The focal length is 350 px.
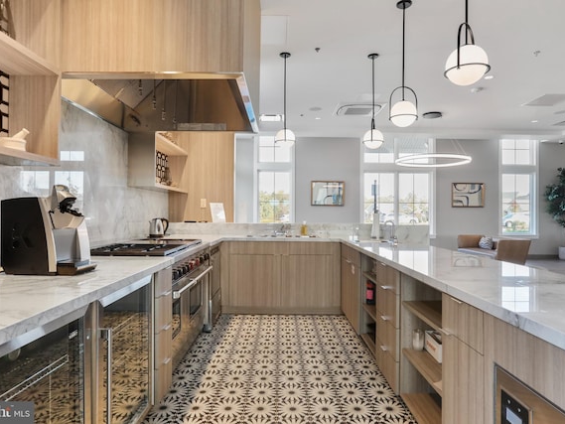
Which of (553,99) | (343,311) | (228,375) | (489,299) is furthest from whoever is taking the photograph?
(553,99)

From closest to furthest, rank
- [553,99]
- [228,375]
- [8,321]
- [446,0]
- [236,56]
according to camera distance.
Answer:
[8,321], [236,56], [228,375], [446,0], [553,99]

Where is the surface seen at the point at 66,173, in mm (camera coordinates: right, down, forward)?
(-1398, -250, 2254)

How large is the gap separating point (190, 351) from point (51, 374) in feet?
6.18

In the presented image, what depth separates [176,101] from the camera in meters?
2.57

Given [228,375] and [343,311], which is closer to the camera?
[228,375]

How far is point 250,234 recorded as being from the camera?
4.44m

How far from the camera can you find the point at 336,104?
6.31m

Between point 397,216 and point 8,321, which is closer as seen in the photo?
point 8,321

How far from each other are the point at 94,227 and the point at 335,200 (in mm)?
6942

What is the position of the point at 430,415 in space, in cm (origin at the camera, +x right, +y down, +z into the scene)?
(78, 108, 184)

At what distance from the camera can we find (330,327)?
11.6ft

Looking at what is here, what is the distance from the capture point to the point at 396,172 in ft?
30.6

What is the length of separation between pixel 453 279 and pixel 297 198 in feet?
24.7

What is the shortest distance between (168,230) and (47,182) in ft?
7.62

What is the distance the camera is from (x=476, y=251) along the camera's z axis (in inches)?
290

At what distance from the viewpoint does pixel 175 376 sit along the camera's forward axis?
240 cm

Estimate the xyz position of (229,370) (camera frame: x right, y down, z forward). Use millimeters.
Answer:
(-378, 1143, 2508)

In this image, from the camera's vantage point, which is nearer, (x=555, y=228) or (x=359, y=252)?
(x=359, y=252)

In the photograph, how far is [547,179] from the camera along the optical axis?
9.47 meters

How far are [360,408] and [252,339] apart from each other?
1347 millimetres

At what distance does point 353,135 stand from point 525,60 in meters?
4.31

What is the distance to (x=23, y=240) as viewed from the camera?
58.1 inches
